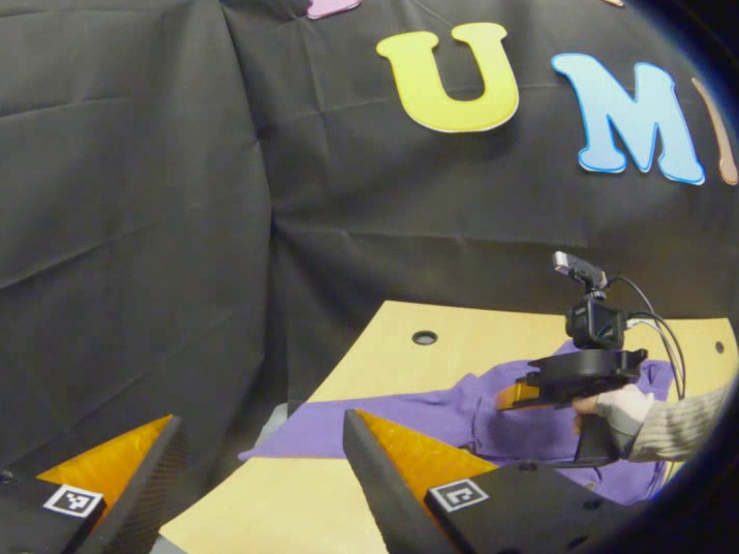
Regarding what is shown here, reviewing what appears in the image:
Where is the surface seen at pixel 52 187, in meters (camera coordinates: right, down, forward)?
(-0.650, -0.223, 0.431)

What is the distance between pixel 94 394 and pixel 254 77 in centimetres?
124.3

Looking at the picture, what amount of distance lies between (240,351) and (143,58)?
44.55 inches

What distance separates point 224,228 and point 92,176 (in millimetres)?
462

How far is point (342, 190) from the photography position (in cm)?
96.7

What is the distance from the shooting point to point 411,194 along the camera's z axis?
0.880m

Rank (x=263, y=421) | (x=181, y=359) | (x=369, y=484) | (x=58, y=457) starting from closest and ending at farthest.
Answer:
(x=369, y=484)
(x=58, y=457)
(x=181, y=359)
(x=263, y=421)

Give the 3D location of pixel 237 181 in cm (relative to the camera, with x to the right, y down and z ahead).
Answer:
(-42.0, -36.2, 97.9)

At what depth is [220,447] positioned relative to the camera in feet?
3.108

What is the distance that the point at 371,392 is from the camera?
63.1 cm

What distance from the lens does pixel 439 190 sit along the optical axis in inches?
33.12

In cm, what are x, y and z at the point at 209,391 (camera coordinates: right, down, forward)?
(-48.5, 42.5, 90.6)

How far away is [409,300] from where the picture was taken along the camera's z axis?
985 millimetres

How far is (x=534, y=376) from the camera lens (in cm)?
40.1

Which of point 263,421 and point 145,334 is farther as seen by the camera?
point 263,421

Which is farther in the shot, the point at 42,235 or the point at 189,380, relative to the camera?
the point at 189,380

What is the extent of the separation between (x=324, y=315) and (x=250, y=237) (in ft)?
1.329

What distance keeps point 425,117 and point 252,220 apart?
67.9 cm

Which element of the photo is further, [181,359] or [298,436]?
[181,359]

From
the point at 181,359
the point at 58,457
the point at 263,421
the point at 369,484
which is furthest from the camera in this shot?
the point at 263,421

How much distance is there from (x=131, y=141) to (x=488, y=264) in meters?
0.992

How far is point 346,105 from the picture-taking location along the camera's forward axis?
86.1 centimetres

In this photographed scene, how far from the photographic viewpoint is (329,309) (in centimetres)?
113.8
